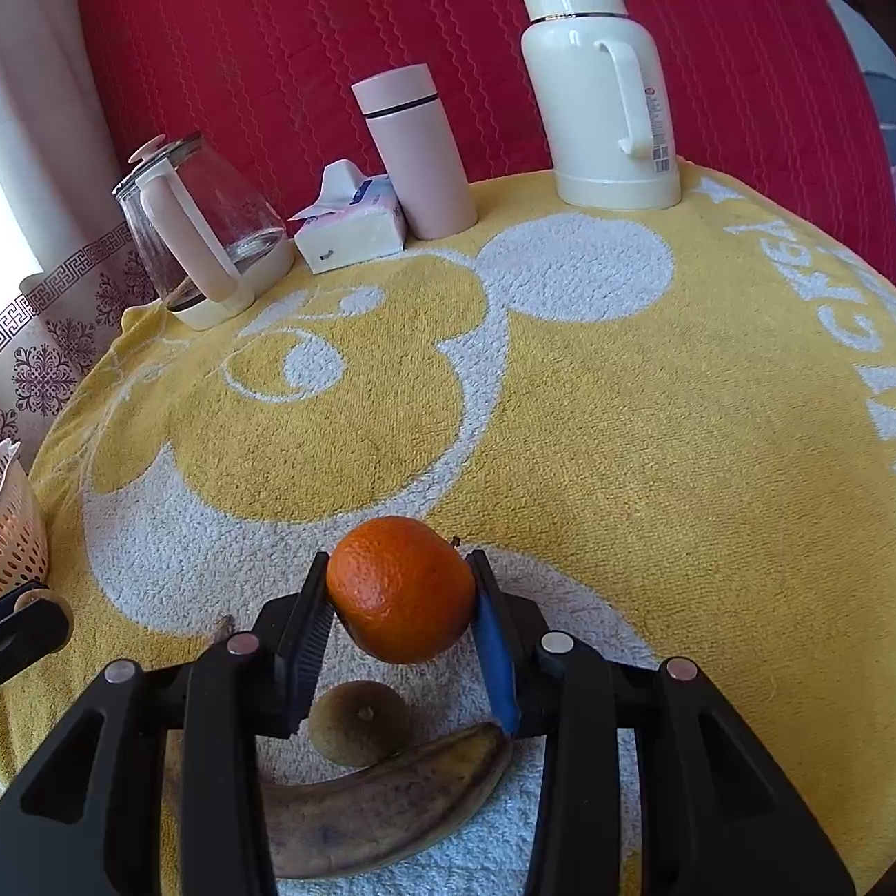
### Suppose the yellow towel near <684, 424> and a cup placed at the exact middle of the image trade positions. Which way does the cup travel, right or left?
right

### To centre the yellow towel near <684, 424> in the photo, should the yellow towel near <684, 424> be slid right or left, as seen from the camera?
left

